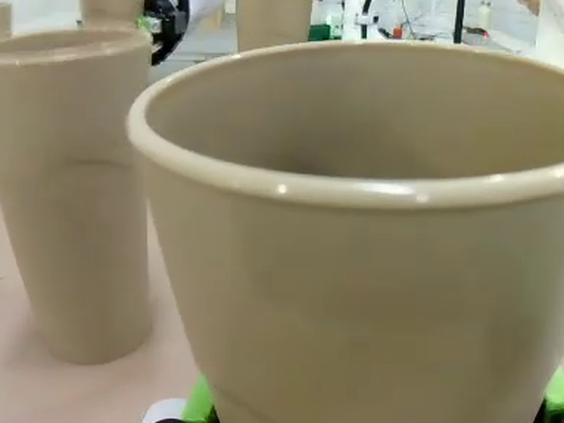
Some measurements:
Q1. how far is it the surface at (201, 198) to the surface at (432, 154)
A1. approx. 7.5 centimeters

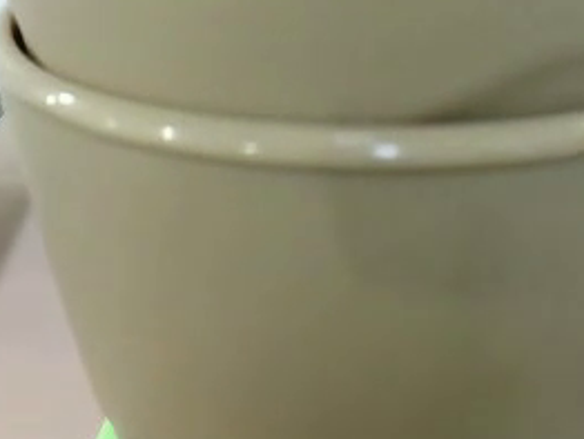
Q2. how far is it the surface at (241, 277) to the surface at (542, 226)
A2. approx. 2.5 centimeters

